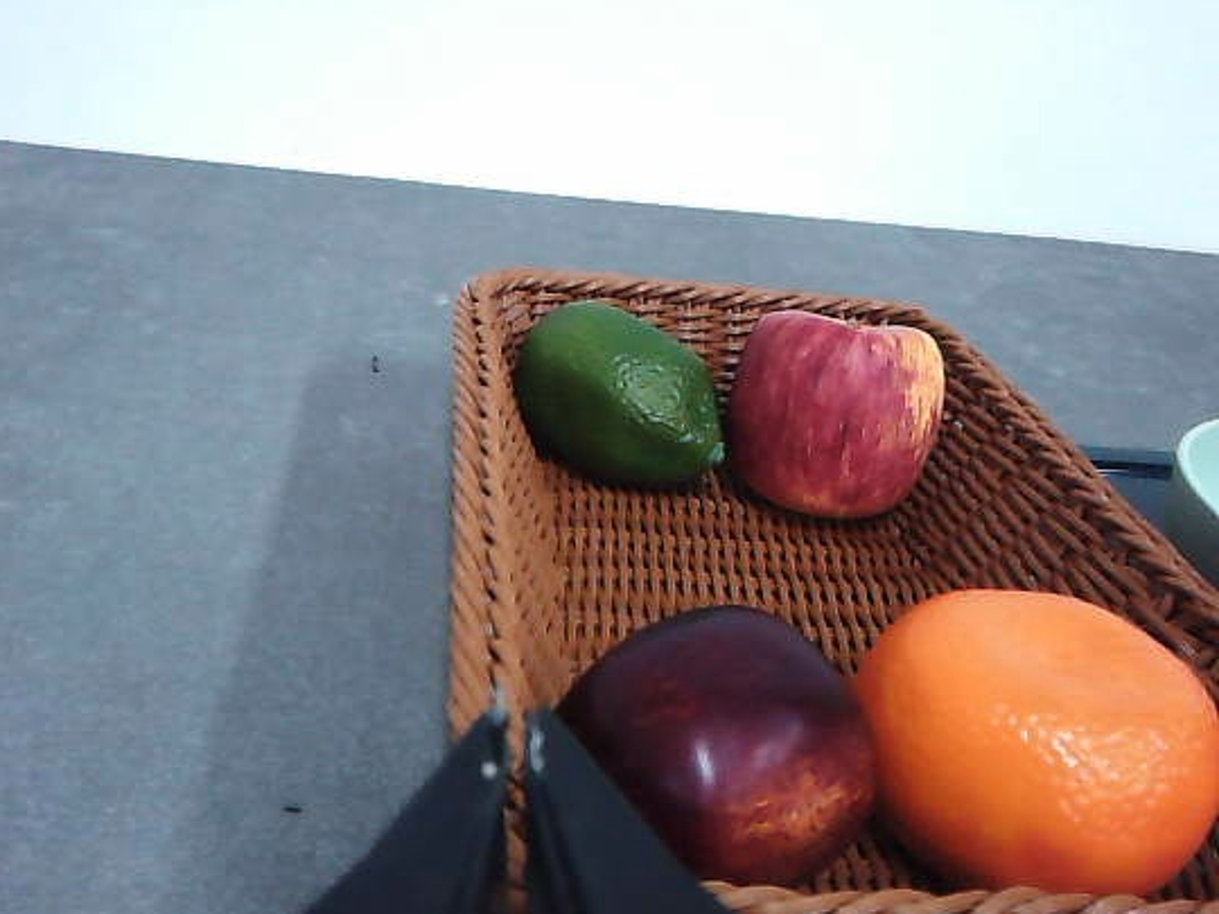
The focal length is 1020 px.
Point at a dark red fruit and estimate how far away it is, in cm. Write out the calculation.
Location: (723, 734)
Opposite edges: (646, 631), (834, 856)
Span in the image = √((834 − 646)² + (856 − 631)²) = 293 px
Physical span ≈ 5.7 cm
Depth = focal length × physical span ÷ span in the image = 1020 × 5.7 ÷ 293 = 19.8 cm
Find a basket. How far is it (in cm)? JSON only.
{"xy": [495, 520], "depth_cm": 25.4}
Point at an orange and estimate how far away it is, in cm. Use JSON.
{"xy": [1039, 734], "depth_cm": 20.9}
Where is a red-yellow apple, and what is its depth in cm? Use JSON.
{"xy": [838, 411], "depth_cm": 33.2}
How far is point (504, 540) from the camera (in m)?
0.25
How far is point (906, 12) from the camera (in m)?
0.66
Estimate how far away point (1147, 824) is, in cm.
20.2
